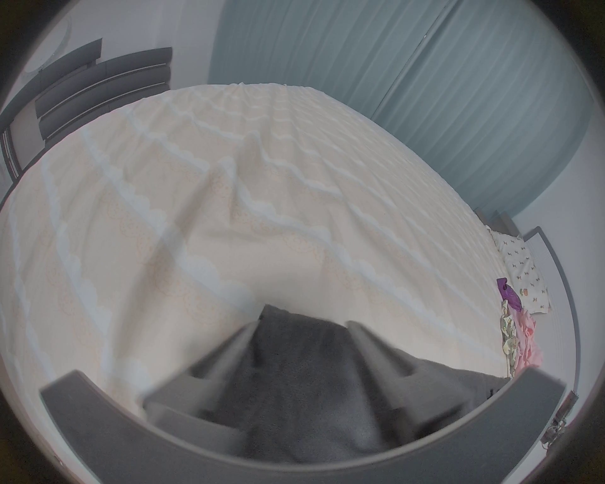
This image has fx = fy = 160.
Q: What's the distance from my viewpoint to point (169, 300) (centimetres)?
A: 8.2 cm.
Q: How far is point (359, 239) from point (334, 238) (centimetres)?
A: 3.3 cm.
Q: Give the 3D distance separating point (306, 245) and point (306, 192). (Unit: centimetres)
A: 7.0 cm.
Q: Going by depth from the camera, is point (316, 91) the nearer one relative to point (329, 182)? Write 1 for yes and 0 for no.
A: 0
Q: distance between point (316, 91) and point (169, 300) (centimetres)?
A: 112.6 cm.
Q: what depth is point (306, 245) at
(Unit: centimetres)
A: 14.1 cm.
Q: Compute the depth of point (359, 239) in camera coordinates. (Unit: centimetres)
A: 17.0 cm.
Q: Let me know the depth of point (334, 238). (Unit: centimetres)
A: 15.7 cm.
